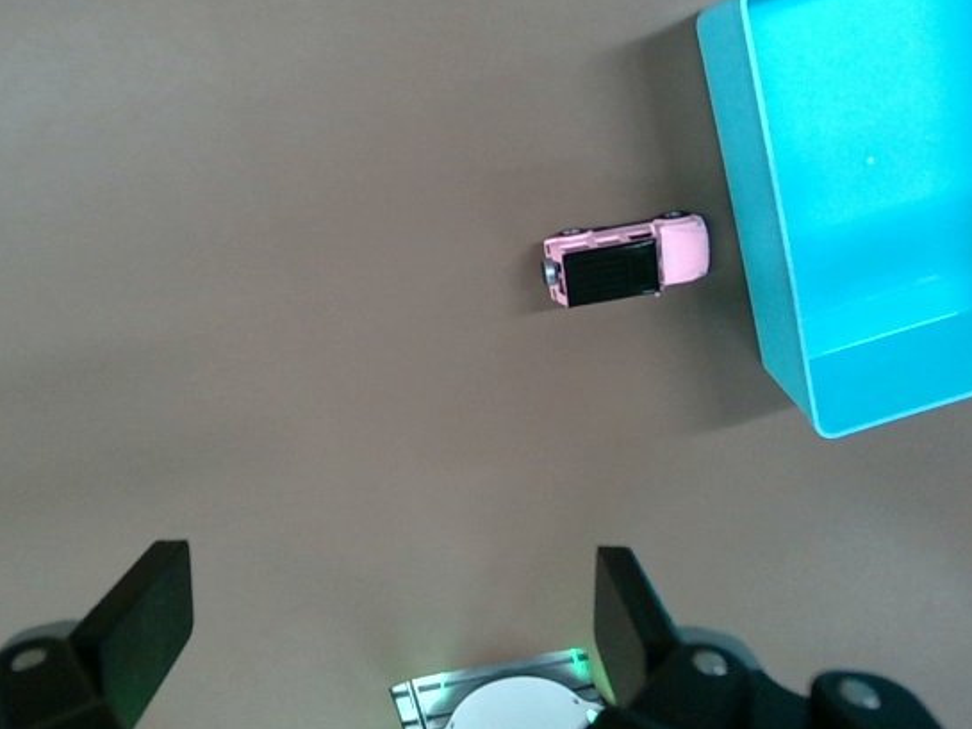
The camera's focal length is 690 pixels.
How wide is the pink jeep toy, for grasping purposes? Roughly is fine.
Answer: 53 mm
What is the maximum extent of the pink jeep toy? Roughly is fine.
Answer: 127 mm
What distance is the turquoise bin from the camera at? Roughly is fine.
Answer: 520 mm
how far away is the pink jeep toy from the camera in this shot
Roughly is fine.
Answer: 520 mm
